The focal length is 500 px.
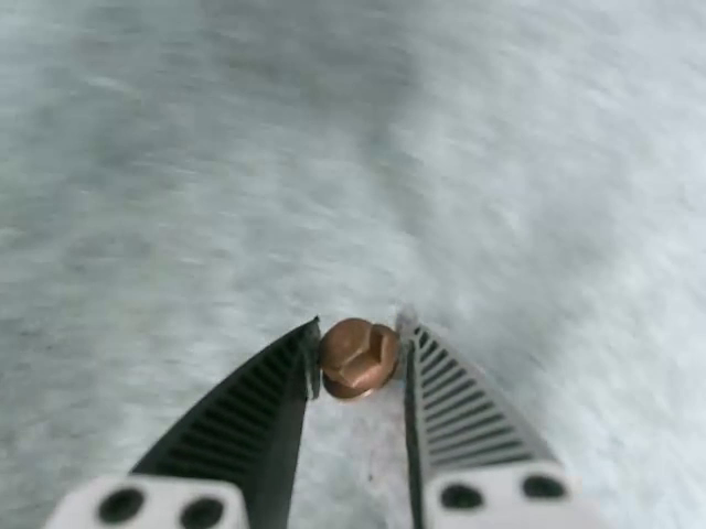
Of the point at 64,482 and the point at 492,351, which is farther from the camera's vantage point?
the point at 492,351

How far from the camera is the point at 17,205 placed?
168 mm

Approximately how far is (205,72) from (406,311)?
0.126m

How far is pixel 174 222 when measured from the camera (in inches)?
7.28

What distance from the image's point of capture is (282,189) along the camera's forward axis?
0.646 ft

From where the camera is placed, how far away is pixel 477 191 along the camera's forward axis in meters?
0.226

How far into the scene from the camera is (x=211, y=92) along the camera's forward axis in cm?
18.5

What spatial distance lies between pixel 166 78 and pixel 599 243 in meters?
0.214

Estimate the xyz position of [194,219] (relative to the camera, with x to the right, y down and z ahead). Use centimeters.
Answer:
(-5.9, -1.6, 18.7)

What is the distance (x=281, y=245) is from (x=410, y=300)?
0.063m

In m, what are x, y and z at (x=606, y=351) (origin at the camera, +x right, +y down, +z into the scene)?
(0.133, 0.046, 0.261)

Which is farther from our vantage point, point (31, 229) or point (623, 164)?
point (623, 164)

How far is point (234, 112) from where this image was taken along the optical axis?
0.188 m

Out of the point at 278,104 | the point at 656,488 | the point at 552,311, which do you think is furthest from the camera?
the point at 656,488

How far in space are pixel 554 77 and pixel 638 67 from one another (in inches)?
2.10

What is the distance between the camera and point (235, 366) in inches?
7.74

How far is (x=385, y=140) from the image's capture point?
0.687 feet

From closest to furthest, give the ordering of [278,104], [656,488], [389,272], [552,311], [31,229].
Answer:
1. [31,229]
2. [278,104]
3. [389,272]
4. [552,311]
5. [656,488]

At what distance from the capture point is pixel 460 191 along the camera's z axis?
0.224 m

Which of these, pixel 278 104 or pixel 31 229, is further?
pixel 278 104

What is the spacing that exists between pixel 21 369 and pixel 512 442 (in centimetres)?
16.6

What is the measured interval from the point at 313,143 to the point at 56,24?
9.6 cm

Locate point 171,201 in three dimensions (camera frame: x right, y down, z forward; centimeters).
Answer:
(-6.7, -2.3, 18.4)
